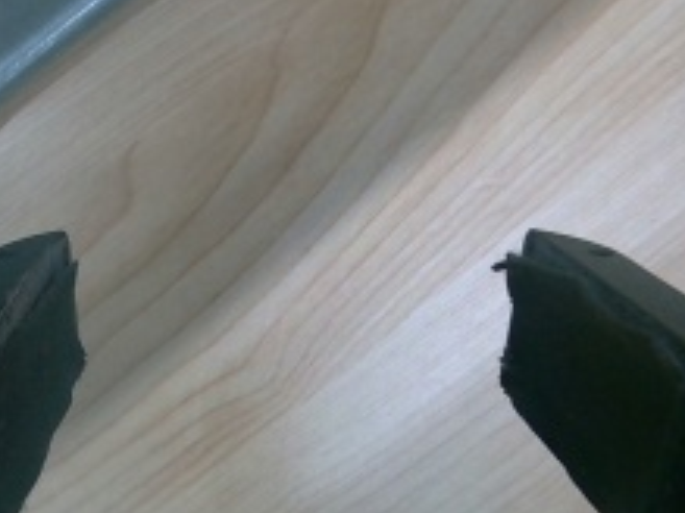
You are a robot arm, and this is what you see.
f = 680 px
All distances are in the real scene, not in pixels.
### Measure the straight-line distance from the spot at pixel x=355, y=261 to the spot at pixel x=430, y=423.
5.2 cm

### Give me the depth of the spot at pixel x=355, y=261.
19.6 cm

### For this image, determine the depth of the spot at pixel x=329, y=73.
19.7 cm

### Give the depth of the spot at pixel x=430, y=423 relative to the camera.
19.9 cm

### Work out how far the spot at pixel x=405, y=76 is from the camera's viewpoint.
20.2 cm

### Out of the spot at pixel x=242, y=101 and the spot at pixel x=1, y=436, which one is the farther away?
the spot at pixel x=242, y=101

